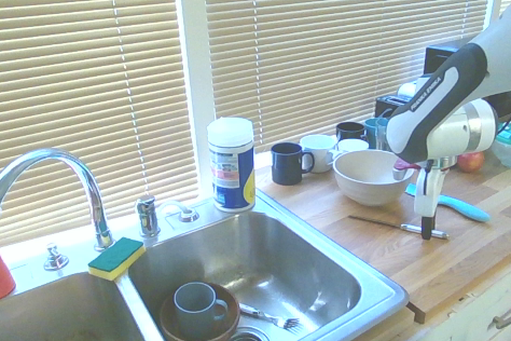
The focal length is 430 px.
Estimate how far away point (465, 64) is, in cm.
55.8
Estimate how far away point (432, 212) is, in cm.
79.1
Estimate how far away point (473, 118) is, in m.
0.691
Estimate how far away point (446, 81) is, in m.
0.592
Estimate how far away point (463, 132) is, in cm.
69.0
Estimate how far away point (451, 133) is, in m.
0.688
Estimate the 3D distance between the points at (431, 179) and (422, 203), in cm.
4.8
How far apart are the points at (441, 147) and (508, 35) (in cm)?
22.3
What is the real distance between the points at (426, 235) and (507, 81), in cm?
43.7
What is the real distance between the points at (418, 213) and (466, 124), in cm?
19.8
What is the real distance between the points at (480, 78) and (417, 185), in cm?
29.0
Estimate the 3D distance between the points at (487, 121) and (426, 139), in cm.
11.1
